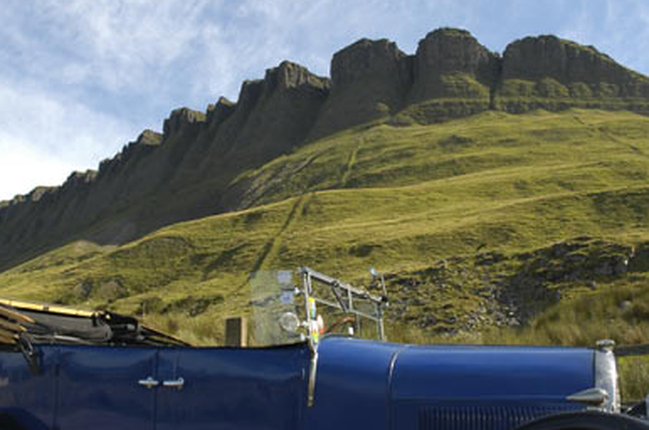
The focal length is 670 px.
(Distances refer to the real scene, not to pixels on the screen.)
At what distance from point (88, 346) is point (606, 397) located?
9.79 feet

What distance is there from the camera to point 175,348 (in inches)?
155

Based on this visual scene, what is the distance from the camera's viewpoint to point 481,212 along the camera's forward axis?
185 ft

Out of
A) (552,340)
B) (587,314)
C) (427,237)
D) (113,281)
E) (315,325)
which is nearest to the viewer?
(315,325)

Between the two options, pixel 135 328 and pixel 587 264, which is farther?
pixel 587 264

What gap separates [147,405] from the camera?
154 inches

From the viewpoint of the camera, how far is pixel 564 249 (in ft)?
104

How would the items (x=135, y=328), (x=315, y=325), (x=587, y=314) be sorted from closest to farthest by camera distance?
(x=315, y=325)
(x=135, y=328)
(x=587, y=314)

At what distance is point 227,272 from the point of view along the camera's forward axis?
197 feet

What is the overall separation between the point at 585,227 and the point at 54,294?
1927 inches

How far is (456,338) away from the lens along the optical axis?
51.4ft

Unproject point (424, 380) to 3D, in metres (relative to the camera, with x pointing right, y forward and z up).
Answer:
(0.53, 3.53, -0.88)

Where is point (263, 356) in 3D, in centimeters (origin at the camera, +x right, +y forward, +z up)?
(-34, 376, -80)

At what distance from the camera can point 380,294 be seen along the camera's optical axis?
565cm

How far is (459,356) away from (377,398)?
57 centimetres

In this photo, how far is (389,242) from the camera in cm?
4828

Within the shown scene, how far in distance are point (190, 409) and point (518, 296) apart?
83.0 feet

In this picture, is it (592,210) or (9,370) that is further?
(592,210)

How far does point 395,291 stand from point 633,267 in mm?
10256

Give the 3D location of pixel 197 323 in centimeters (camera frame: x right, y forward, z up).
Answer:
(-269, 1418, -230)

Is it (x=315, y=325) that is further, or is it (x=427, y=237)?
(x=427, y=237)

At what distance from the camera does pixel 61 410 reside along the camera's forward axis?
4.14 meters

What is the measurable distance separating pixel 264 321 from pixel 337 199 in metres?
74.9
